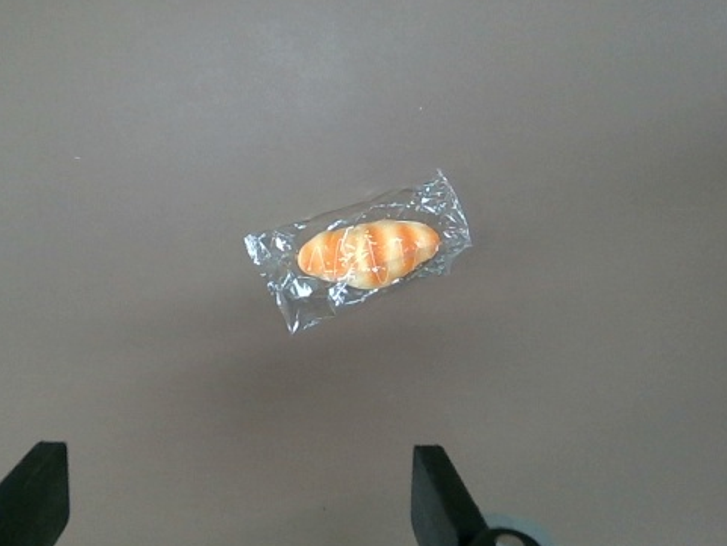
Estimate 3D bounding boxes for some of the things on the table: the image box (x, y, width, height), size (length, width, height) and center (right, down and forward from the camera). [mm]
1. plastic wrapped bread: [245, 171, 227, 162]; [206, 103, 24]; [0, -17, 573] mm

